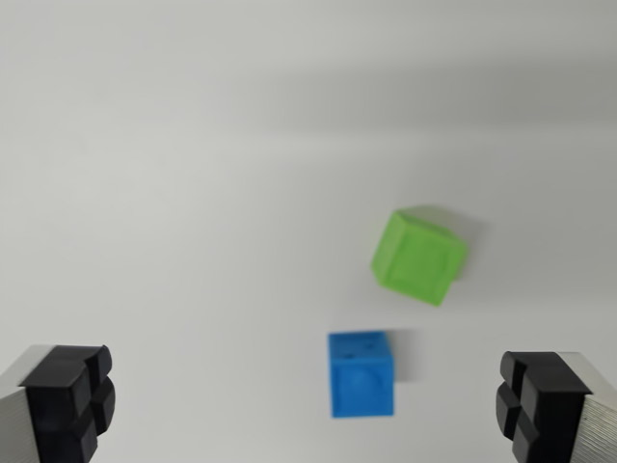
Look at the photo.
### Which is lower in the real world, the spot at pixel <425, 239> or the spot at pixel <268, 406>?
It's the spot at pixel <268, 406>.

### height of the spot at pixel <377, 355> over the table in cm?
Its height is 4.3 cm.

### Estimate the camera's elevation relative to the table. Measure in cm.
The camera is at 42.9 cm.

